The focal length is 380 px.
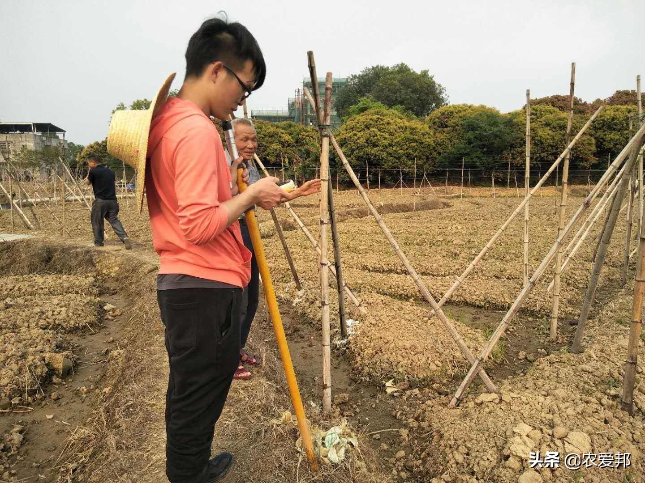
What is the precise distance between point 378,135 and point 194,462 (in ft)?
65.0

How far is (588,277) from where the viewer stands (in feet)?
18.3

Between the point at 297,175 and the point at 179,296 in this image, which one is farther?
the point at 297,175

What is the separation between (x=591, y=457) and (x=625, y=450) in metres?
0.22

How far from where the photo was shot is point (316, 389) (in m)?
3.43

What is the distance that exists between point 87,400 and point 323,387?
2266 mm

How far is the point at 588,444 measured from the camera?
7.48 ft

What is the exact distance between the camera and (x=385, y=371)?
11.6 feet

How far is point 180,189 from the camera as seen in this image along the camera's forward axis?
1.16 m

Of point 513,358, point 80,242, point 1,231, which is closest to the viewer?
point 513,358

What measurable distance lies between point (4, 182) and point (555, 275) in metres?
25.2

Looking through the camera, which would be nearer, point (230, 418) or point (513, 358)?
point (230, 418)

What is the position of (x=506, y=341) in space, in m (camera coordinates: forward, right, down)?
(4.14, 1.99, 1.08)

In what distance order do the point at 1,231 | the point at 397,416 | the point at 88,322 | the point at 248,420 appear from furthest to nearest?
the point at 1,231, the point at 88,322, the point at 397,416, the point at 248,420

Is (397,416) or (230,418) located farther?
(397,416)

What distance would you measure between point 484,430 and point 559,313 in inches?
108

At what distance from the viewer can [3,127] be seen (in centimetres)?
4044

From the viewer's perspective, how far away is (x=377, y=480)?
2.27 m

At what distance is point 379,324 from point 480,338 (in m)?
1.03

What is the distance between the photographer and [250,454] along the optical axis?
7.29 ft

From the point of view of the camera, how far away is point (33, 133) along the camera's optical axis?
3475cm

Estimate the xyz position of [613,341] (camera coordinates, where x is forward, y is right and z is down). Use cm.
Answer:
(345, 262, 90)

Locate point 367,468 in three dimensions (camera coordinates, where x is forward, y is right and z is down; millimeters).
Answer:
(2350, 276, 1390)
